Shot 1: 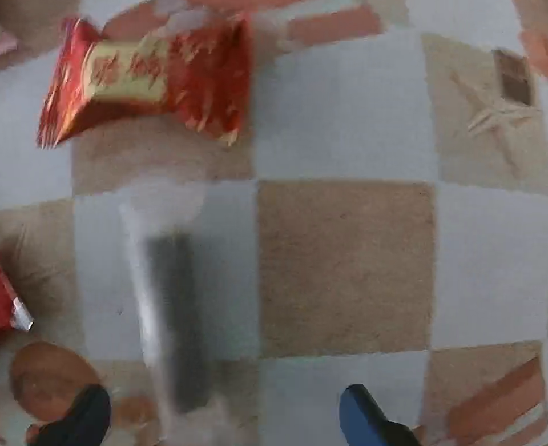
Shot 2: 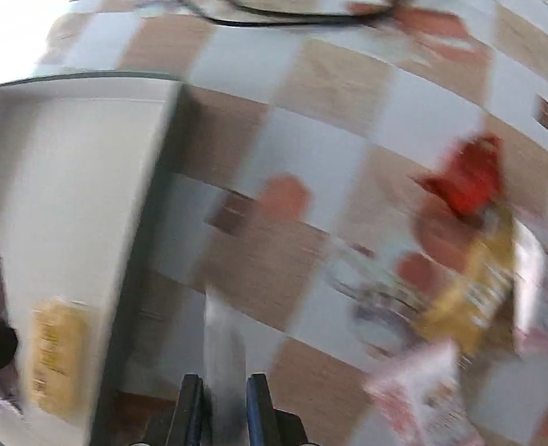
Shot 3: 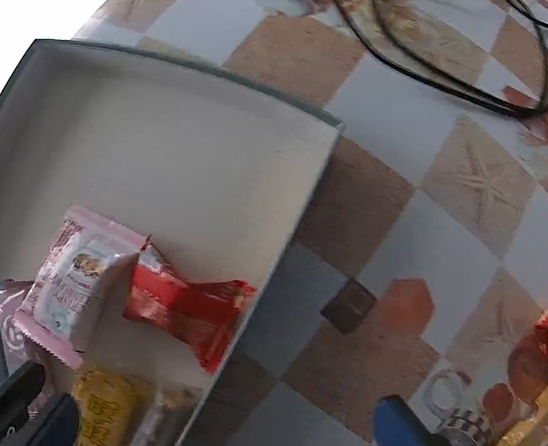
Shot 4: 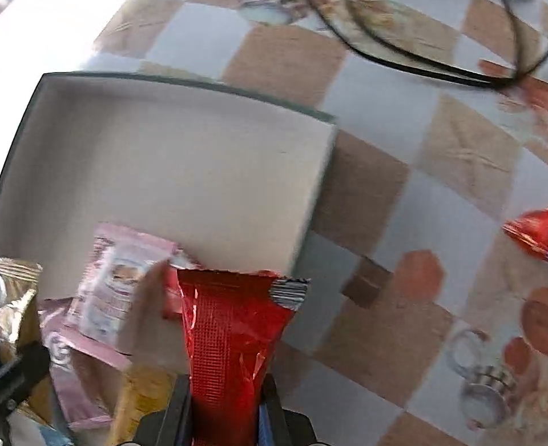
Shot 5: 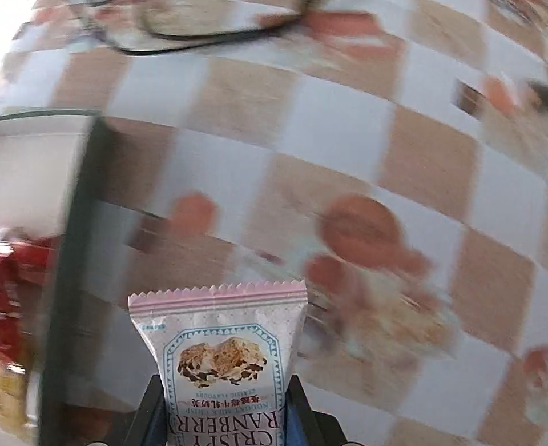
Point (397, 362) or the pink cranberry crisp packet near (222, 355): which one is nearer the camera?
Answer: the pink cranberry crisp packet near (222, 355)
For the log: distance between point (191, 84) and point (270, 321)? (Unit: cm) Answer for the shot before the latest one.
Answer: about 15 cm
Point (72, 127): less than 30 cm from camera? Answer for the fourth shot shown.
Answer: yes
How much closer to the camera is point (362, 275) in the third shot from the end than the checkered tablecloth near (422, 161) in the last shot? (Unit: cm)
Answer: 4 cm
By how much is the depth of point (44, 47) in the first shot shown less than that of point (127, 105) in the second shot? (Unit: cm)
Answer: 9 cm
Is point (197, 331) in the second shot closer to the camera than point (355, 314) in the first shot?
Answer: no
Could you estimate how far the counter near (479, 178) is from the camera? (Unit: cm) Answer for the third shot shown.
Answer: about 18 cm
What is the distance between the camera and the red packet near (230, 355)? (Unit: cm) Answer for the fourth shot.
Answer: about 10 cm
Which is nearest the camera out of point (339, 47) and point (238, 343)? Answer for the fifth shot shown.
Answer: point (238, 343)
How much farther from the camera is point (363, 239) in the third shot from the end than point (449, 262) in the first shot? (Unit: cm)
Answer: 4 cm
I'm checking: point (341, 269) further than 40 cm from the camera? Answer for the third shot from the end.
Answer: no
